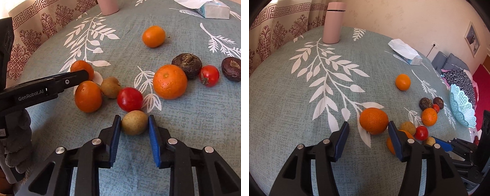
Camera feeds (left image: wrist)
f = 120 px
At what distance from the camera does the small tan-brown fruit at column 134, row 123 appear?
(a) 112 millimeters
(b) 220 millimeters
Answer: a
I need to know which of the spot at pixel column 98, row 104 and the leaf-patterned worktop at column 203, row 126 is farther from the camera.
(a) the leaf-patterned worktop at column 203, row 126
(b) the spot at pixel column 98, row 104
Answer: b
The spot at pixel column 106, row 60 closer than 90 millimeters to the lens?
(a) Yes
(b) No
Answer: b
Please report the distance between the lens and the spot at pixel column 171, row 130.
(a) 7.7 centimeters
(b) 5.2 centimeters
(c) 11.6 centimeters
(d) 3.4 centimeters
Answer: c
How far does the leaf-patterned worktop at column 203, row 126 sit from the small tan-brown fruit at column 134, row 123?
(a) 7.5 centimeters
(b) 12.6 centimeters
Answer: a
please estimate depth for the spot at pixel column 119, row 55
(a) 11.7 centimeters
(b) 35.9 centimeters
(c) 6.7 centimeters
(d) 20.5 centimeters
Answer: d
